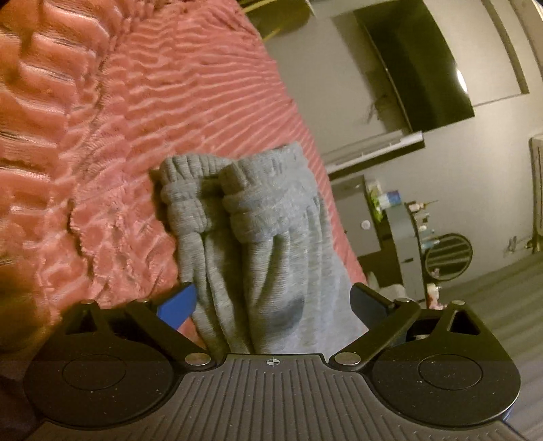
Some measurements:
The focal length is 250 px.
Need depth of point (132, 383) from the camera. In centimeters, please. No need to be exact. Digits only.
4

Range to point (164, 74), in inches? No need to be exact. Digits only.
7

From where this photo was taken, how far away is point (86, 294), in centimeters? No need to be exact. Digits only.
10

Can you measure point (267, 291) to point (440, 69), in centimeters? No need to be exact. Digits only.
187

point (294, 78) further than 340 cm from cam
no

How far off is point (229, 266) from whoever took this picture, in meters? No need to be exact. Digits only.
0.16

